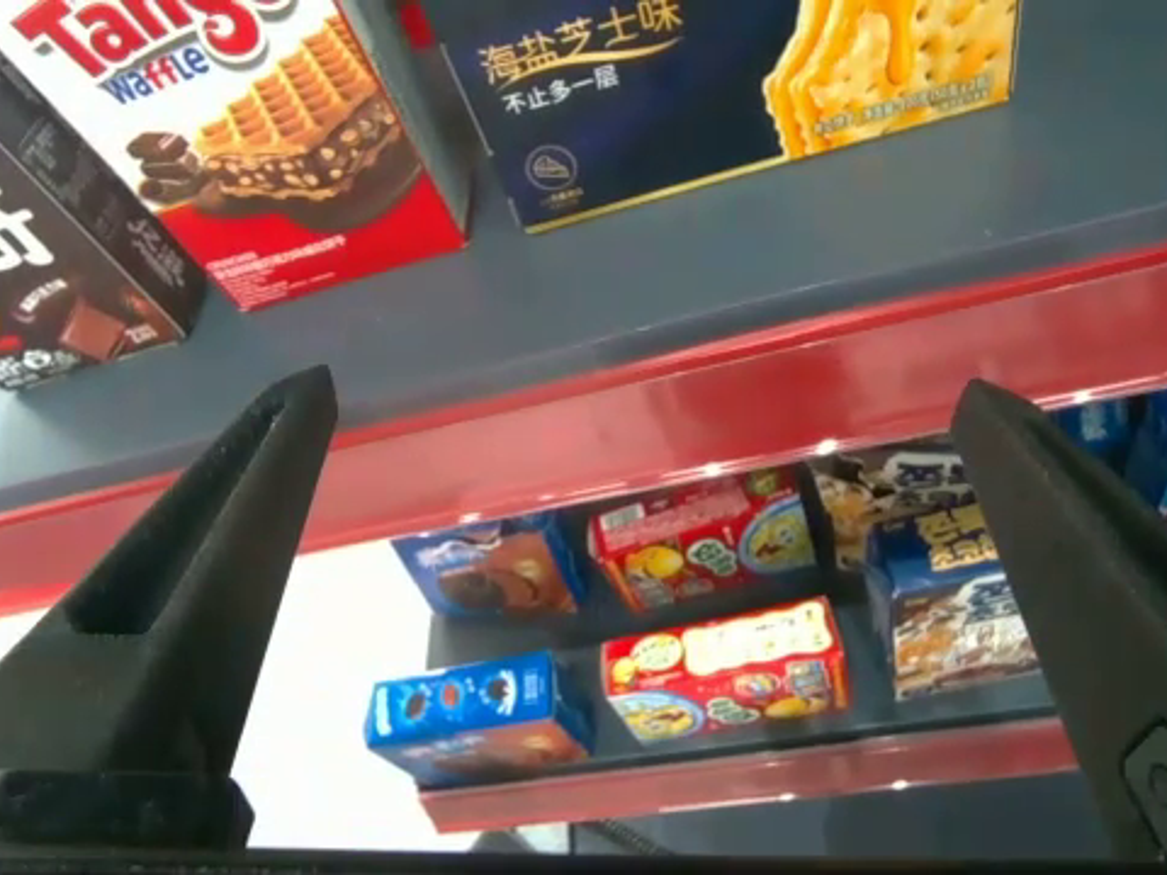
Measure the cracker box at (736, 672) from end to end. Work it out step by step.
True size: about 14.4 cm
Opposite edges: (609, 699), (842, 650)
Apparent size = sqrt((842 - 609)^2 + (699 - 650)^2) = 238 px
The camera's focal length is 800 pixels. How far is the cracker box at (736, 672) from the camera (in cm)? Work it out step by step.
Depth = focal length * true size / apparent size = 800 * 14.4 / 238 = 48.4 cm
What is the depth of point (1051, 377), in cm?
21.1
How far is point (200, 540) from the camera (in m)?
0.09
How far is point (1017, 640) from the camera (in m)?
0.46
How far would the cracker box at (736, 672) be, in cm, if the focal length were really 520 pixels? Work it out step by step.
Depth = focal length * true size / apparent size = 520 * 14.4 / 238 = 31.5 cm
